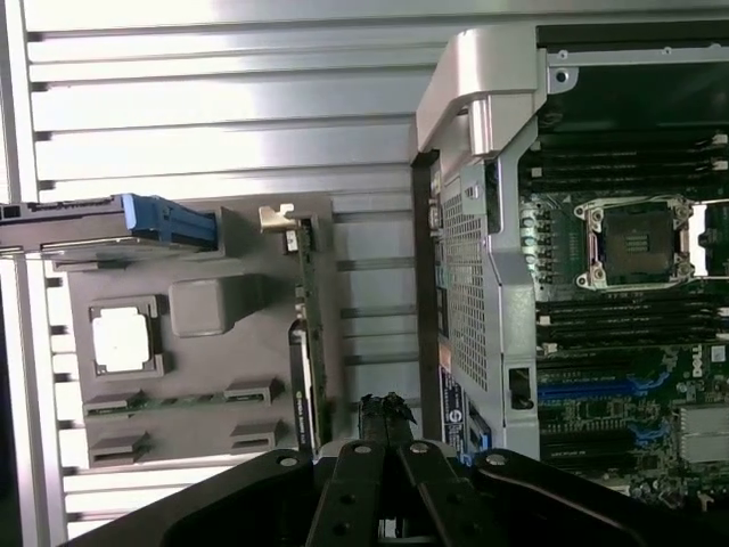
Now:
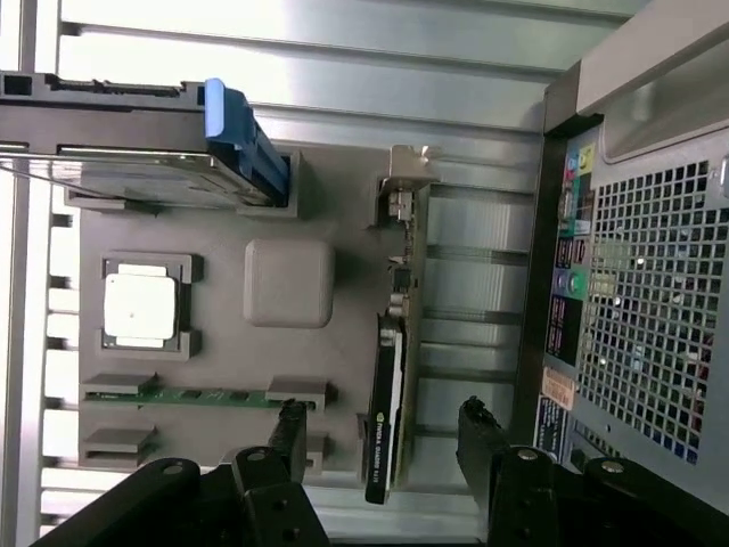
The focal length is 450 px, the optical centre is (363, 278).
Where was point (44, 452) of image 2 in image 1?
[63, 464]
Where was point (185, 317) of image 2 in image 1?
[157, 343]
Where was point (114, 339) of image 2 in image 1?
[104, 367]
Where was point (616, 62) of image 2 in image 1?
[428, 117]
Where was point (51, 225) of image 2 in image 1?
[46, 286]
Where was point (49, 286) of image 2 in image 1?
[51, 334]
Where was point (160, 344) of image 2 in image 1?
[140, 366]
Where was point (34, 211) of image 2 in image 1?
[32, 280]
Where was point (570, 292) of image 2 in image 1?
[442, 283]
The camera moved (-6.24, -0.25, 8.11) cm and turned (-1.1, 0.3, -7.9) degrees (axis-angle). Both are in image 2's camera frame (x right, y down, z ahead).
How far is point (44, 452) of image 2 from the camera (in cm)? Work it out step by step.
Same point in image 1: (63, 464)
Lens distortion: small
Without the rotation = (63, 464) rotated by (1.1, -0.3, 7.9) degrees = (40, 412)
Parallax in y = 412 − 452 = -40 px
Pixels from centre = 412 − 278 = 134 px
Depth = (focal length × move down − pixels from centre × move ahead) ÷ parallax = (450 × (-0.25) − 134 × 8.11) ÷ (-40) = (-112.5 − 1086.74) ÷ (-40) = -1199.24 ÷ (-40) = 30.0 cm
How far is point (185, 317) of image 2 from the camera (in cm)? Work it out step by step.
Same point in image 1: (157, 343)
Lens distortion: small
Without the rotation = (157, 343) rotated by (1.1, -0.3, 7.9) degrees = (148, 305)
Parallax in x = 148 − 185 = -37 px
Pixels from centre = 148 − 363 = -215 px
Depth = (focal length × move right − pixels from centre × move ahead) ÷ parallax = (450 × (-6.24) − (-215) × 8.11) ÷ (-37) = (-2808 − (-1743.65)) ÷ (-37) = -1064.35 ÷ (-37) = 28.8 cm
